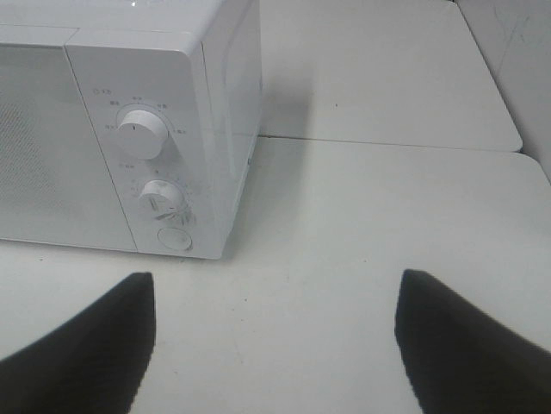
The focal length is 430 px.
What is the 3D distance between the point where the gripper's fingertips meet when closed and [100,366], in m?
0.049

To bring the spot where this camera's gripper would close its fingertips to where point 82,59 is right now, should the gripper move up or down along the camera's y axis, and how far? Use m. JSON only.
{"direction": "up", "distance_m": 0.125}

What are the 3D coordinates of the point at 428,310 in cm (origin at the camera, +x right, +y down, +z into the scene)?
(3.5, 2.8, 10.0)

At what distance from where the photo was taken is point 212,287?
0.452 metres

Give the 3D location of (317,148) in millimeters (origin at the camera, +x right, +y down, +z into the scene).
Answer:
(61, -60, 620)

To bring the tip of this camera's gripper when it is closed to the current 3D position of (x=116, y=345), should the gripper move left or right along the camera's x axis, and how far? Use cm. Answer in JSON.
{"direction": "left", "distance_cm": 3.4}

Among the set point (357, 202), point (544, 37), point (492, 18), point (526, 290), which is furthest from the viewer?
point (492, 18)

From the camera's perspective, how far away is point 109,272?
0.469m

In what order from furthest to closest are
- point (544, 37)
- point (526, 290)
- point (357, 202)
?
point (544, 37), point (357, 202), point (526, 290)

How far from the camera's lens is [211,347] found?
1.329 ft

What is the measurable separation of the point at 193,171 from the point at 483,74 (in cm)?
61.8

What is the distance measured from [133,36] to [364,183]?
1.150 ft

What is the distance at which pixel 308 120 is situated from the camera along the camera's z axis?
67.1 centimetres

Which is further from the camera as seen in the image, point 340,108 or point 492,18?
point 492,18

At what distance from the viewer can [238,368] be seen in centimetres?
39.1

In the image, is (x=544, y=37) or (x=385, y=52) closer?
(x=544, y=37)

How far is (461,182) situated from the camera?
0.566 metres

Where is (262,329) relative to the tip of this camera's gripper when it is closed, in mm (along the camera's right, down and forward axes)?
(-13, 103, 297)

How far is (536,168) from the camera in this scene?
585 millimetres

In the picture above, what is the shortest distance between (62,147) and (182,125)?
11.7cm

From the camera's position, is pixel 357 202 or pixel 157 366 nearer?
pixel 157 366

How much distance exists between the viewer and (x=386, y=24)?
920mm

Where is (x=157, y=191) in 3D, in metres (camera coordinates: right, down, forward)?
(-0.103, 0.001, 0.375)

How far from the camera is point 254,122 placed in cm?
58.7

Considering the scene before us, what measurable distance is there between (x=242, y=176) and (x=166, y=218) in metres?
0.155

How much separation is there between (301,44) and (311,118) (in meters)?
0.255

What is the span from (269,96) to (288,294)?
385 mm
